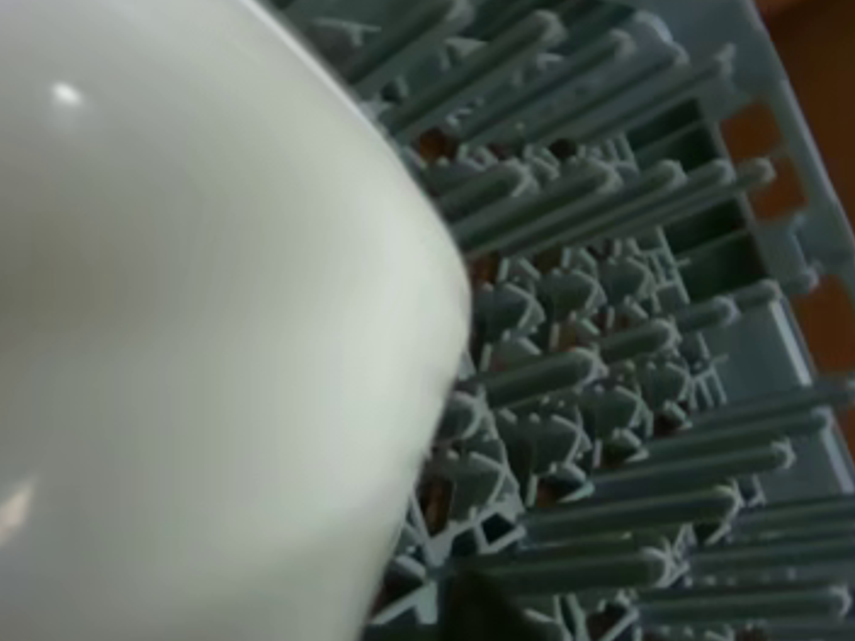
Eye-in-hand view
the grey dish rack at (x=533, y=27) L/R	right
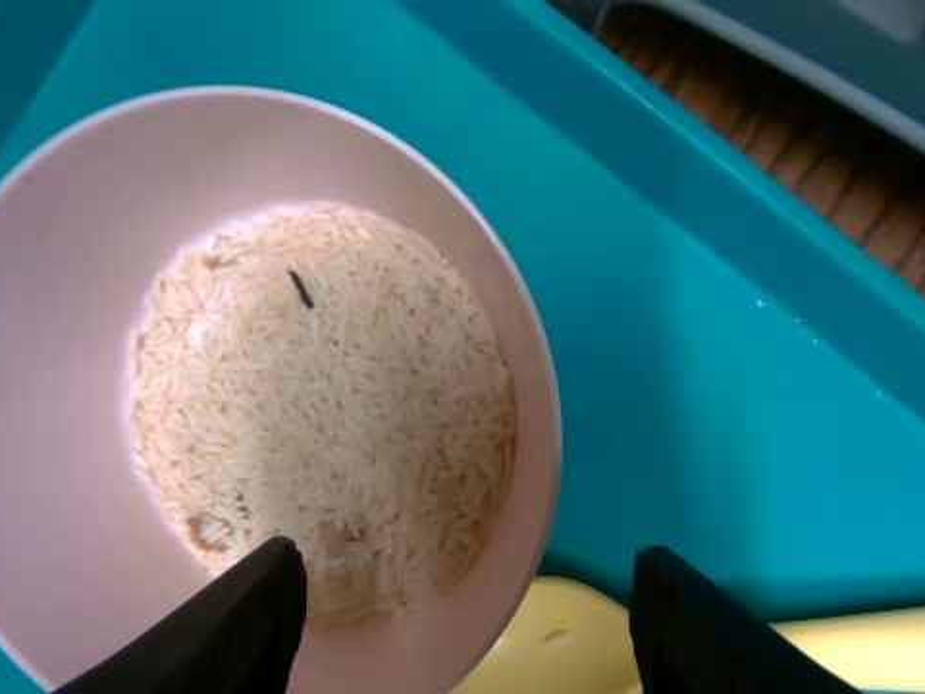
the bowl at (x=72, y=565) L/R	left
